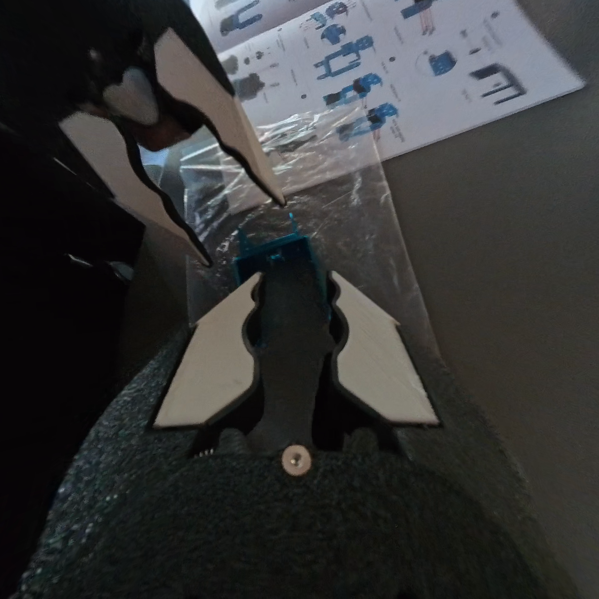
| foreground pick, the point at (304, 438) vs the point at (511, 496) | the point at (511, 496) |
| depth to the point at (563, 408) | 14.3 centimetres |
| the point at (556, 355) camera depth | 15.0 centimetres |
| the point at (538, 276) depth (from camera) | 16.3 centimetres |
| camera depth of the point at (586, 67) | 19.2 centimetres |
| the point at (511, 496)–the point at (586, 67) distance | 31.3 centimetres |
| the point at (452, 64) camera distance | 21.7 centimetres |
